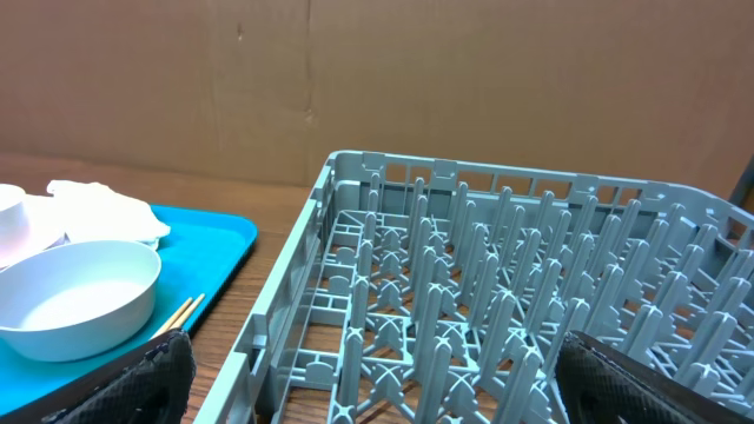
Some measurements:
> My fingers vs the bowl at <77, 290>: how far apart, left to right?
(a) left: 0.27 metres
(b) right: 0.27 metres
a
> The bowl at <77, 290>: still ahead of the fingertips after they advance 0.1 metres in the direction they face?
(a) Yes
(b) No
a
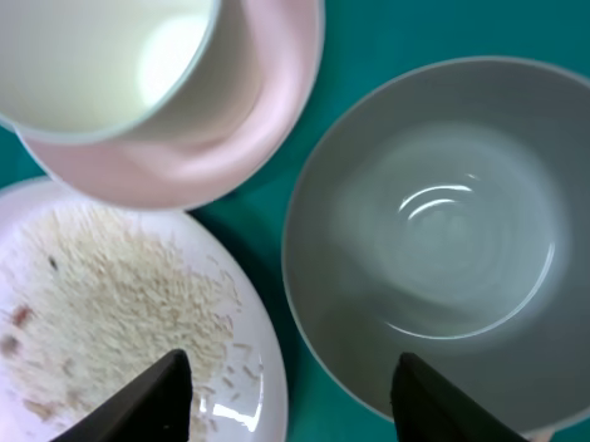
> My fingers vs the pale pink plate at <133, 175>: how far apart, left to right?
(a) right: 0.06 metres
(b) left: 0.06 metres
b
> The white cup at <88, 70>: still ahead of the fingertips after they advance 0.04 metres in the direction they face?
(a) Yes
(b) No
a
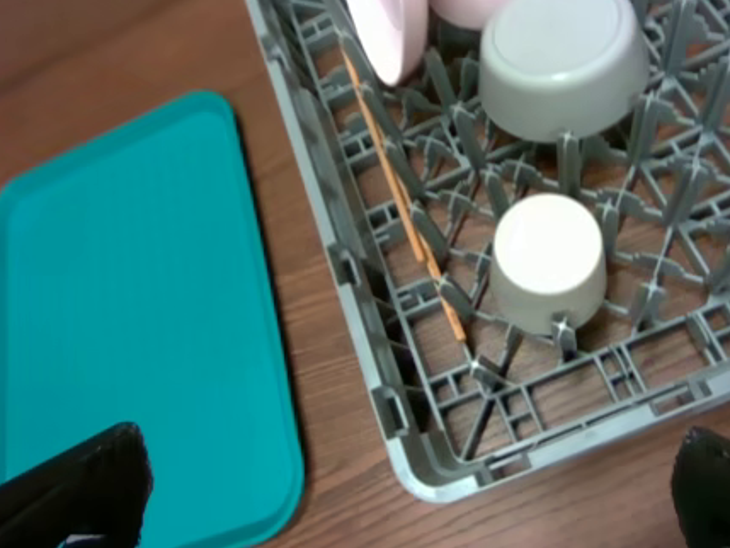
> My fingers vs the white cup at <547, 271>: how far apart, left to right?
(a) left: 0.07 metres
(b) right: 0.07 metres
b
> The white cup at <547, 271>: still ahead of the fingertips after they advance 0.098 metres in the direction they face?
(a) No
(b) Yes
b
